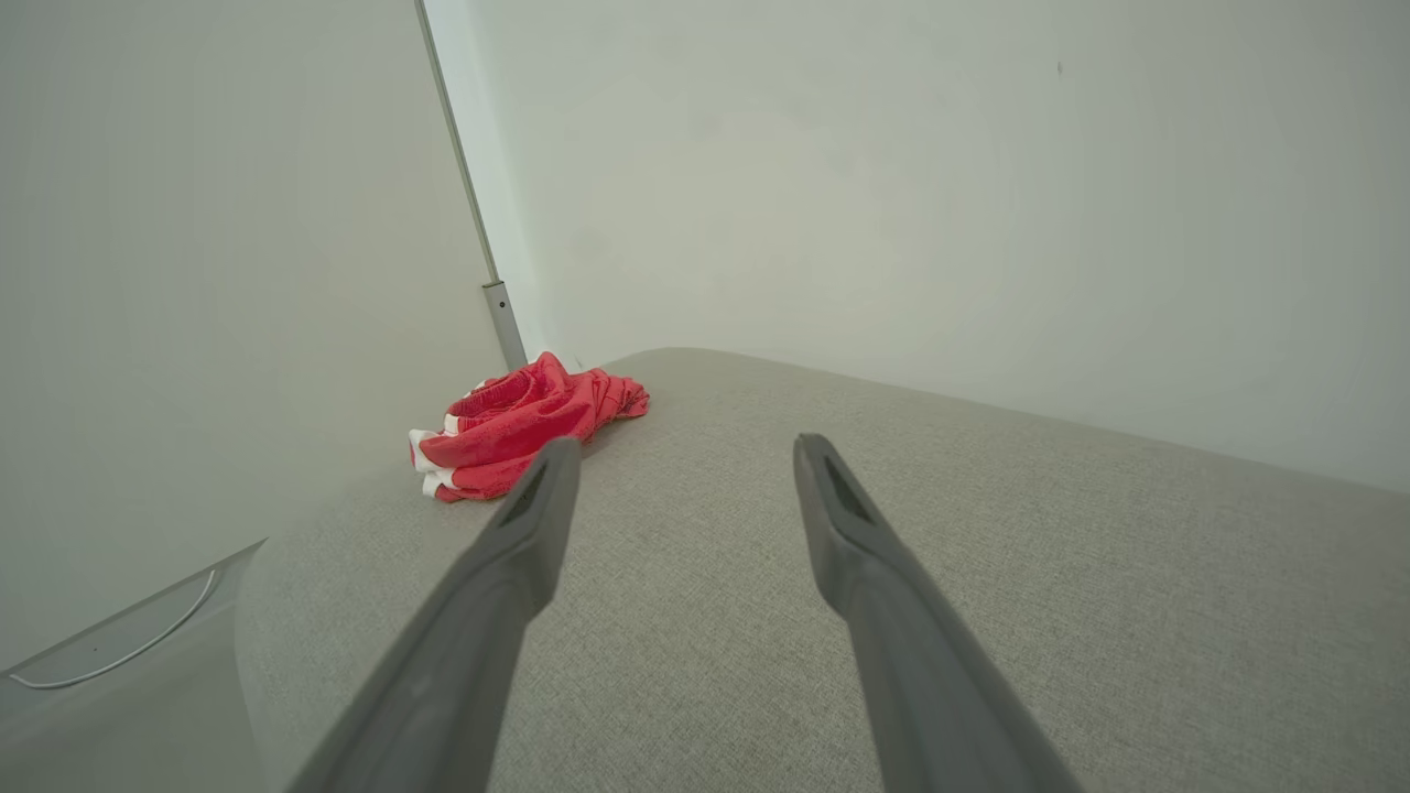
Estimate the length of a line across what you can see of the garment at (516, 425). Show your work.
Actual span ≈ 16.2 cm
Edges: (425, 477), (606, 374)
Span in pixels = √((606 - 425)² + (477 - 374)²) = 208 px
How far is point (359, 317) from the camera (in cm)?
97.1
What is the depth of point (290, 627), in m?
0.340
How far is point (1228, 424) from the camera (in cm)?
44.3
